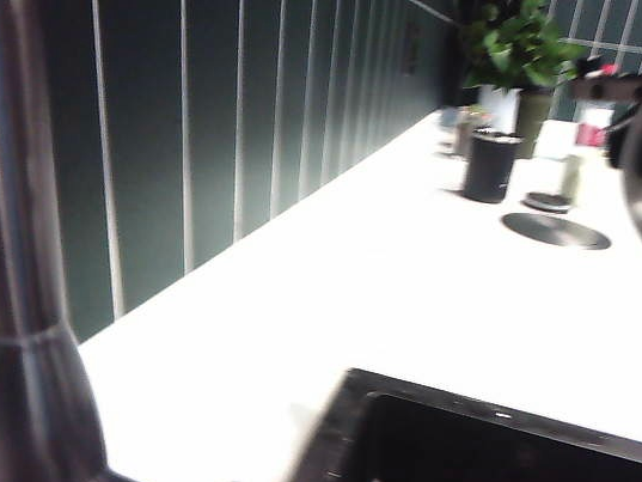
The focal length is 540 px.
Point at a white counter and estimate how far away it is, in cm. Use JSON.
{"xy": [360, 275], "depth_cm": 57.6}
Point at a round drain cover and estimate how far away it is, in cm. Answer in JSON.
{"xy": [554, 230], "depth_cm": 80.4}
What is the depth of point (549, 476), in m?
0.366
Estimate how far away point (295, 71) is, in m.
0.514
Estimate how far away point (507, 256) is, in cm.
67.7
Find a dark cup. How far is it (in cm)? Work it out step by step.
Pixel: (491, 166)
Edges: (480, 201), (498, 130)
Apparent size = √((498 - 480)² + (201 - 130)²) = 73 px
Physical size ≈ 11.7 cm
Depth = focal length × physical size / apparent size = 540 × 11.7 / 73 = 86.5 cm
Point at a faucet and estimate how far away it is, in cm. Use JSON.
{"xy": [14, 300], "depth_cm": 13.8}
